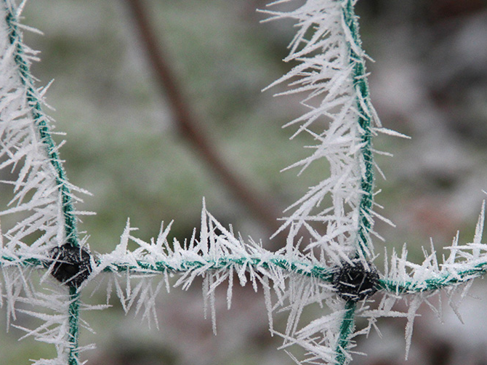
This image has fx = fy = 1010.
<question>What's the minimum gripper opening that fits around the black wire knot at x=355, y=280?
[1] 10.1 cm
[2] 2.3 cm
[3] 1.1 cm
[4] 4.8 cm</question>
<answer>[3] 1.1 cm</answer>
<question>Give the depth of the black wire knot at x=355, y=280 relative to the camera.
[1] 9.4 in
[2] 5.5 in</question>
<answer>[1] 9.4 in</answer>
